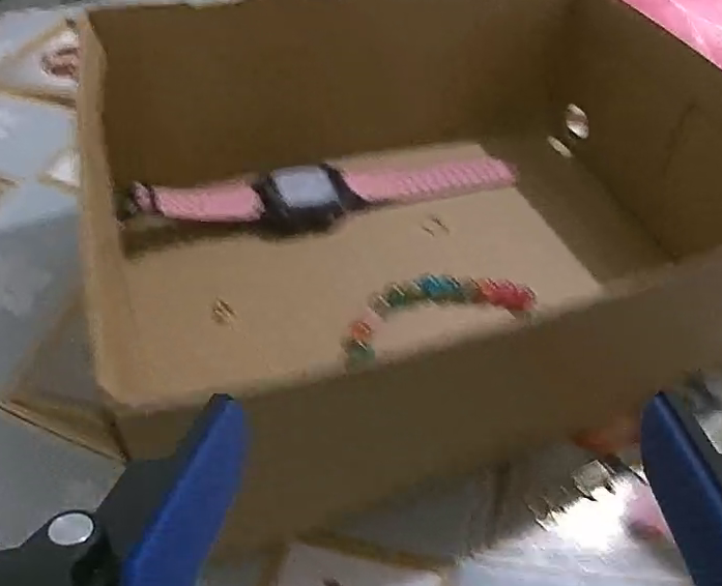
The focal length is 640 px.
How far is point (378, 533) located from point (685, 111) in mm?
267

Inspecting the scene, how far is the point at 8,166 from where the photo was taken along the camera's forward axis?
13.78 inches

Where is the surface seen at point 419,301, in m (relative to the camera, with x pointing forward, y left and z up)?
(0.305, -0.028, -0.004)

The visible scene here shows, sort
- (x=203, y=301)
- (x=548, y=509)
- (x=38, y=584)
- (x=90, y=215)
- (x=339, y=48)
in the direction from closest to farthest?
(x=38, y=584) → (x=90, y=215) → (x=548, y=509) → (x=203, y=301) → (x=339, y=48)

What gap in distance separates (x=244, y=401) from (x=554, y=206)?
0.914 feet

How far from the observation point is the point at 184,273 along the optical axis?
1.005 feet

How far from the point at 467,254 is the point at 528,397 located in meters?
0.14

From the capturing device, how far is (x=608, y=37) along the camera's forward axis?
343 millimetres

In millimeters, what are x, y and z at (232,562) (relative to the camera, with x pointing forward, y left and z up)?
(217, 49, -99)

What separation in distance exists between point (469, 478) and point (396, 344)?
0.07m

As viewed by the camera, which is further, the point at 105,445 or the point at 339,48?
the point at 339,48

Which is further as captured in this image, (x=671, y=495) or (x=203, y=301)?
(x=203, y=301)

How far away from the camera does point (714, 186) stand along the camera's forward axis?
30.2cm

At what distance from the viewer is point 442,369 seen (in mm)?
156

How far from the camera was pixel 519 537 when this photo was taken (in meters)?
0.23

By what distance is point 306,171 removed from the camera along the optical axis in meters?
0.34

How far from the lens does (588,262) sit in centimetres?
33.4

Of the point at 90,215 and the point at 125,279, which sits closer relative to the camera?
the point at 90,215

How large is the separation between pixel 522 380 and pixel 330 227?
17.7 centimetres

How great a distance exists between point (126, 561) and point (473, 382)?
0.376 ft

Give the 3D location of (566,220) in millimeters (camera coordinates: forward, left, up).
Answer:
(357, -120, 42)

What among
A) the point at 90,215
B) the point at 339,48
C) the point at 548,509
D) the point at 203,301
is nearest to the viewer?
the point at 90,215

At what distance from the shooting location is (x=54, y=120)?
38.4 centimetres
